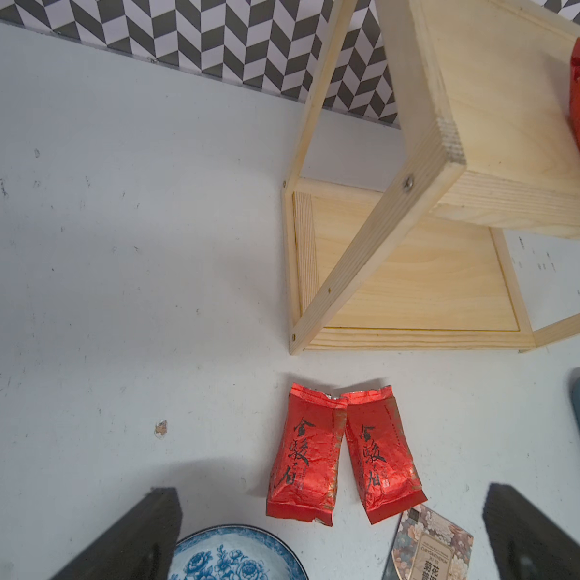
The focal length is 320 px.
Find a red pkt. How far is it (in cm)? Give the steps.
Position in the image: (303, 476)
Endpoints: (279, 450), (338, 458)
Apparent size = sqrt((338 - 279)**2 + (458 - 450)**2) = 60 px
Physical size ~ 5.0 cm
Distance from the camera = focal length * physical size / apparent size = 320 * 5.0 / 60 = 26.7 cm
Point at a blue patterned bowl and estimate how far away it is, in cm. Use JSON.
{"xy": [226, 552], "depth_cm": 23.3}
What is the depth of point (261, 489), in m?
0.268
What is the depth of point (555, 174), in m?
0.170
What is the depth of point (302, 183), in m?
0.357
